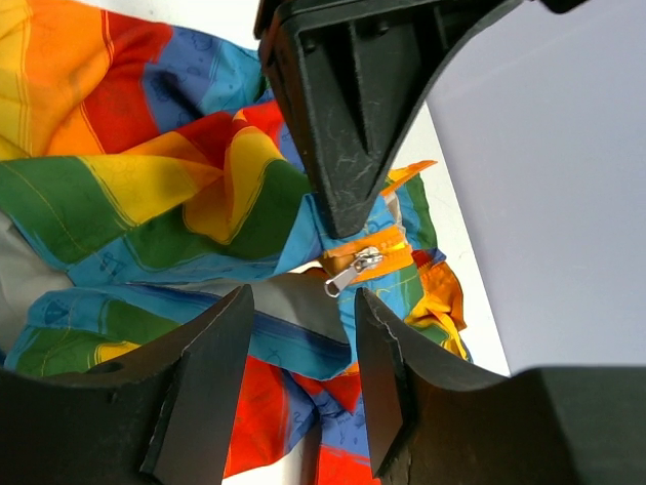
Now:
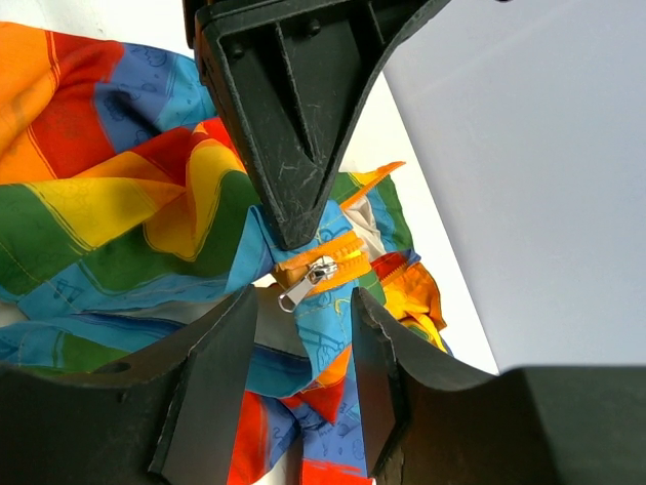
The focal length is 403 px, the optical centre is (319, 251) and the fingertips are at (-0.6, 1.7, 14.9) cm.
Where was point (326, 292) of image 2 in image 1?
[369, 281]
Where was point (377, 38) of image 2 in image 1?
[440, 42]
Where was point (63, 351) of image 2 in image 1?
[106, 319]
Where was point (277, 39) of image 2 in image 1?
[349, 37]
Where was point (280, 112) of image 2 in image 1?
[342, 106]
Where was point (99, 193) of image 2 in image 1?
[145, 170]
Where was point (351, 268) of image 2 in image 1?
[394, 259]
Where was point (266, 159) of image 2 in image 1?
[326, 150]
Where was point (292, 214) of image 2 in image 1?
[345, 205]
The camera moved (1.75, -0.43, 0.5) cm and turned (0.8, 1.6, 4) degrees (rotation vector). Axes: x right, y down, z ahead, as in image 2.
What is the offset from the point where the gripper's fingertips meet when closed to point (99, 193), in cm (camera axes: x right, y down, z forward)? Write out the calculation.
Same point in image 1: (145, 170)
Lens distortion: small
Without the rotation = (145, 170) rotated by (-0.8, -1.6, -4) degrees = (127, 188)
Disparity in x = 127 − 99 = 28 px
Pixels from centre = 127 − 319 = -192 px
Depth = (focal length × move right − pixels from centre × move ahead) ÷ disparity = (403 × 1.75 − (-192) × 0.5) ÷ 28 = (705.25 − (-96)) ÷ 28 = 801.25 ÷ 28 = 28.6 cm
Right of the camera = (x − centre x) × depth ÷ focal length = (99 − 319) × 28.6 ÷ 403 = -15.6 cm
Down from the camera = (y − centre y) × depth ÷ focal length = (193 − 251) × 28.6 ÷ 403 = -4.1 cm
From the fingertips = (right, down, depth) − fingertips = (-15.6, -4.1, 28.6) − (-0.6, 1.7, 14.9) = (-15.0, -5.8, 13.7) cm
If I closed now, would that point be between the fingertips? no
